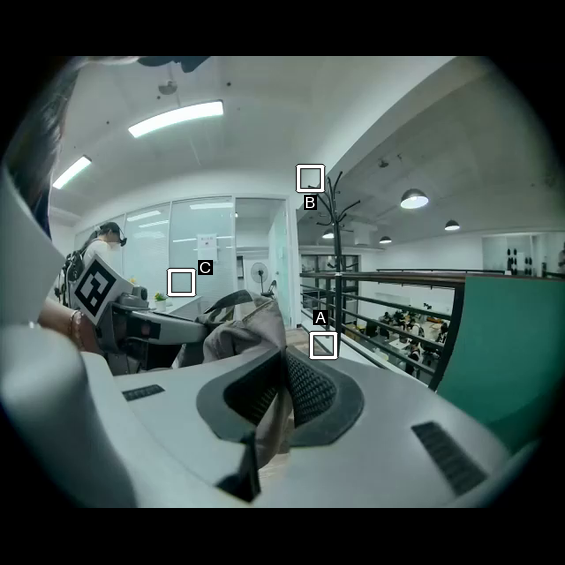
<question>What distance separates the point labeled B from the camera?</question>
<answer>5.5 feet</answer>
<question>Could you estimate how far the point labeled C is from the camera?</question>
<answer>6.2 feet</answer>
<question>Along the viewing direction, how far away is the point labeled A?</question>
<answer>5.1 feet</answer>
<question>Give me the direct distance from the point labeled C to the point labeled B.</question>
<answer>8.5 feet</answer>
